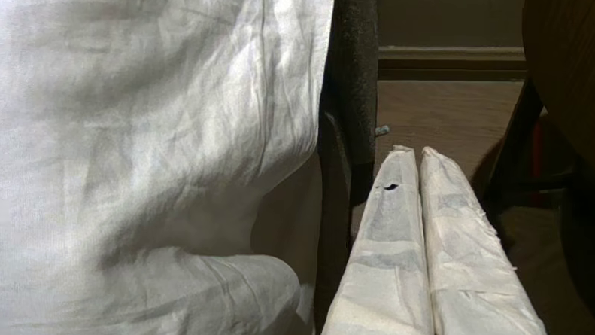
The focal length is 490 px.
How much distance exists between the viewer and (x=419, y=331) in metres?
0.074

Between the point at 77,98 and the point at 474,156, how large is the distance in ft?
2.811

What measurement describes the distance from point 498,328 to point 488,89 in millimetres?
980

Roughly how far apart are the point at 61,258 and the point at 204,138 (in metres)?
0.069

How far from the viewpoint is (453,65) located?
0.946m

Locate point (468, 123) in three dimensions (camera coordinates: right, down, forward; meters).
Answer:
(0.345, -0.091, 0.949)

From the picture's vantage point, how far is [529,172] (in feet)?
2.523

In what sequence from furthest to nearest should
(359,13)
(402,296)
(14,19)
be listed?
(359,13)
(14,19)
(402,296)

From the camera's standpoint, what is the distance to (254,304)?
229 millimetres

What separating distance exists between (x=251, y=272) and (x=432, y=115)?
31.67 inches

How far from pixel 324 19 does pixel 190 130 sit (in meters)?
0.090

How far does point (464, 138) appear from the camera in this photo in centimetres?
94.0

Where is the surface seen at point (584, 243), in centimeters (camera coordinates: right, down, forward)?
(45.8, 12.1, 71.8)

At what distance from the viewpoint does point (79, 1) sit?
0.177 m

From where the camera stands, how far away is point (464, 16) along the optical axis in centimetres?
80.7

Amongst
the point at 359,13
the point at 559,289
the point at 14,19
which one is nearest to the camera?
the point at 14,19

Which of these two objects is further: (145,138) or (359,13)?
(359,13)

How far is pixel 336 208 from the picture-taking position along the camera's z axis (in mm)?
565

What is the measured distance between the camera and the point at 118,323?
0.173m

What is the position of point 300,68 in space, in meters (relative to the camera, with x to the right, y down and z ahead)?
(0.003, -0.048, 0.242)

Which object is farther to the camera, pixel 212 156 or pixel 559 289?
pixel 559 289

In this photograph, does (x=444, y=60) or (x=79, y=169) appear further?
(x=444, y=60)

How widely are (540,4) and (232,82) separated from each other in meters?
0.243
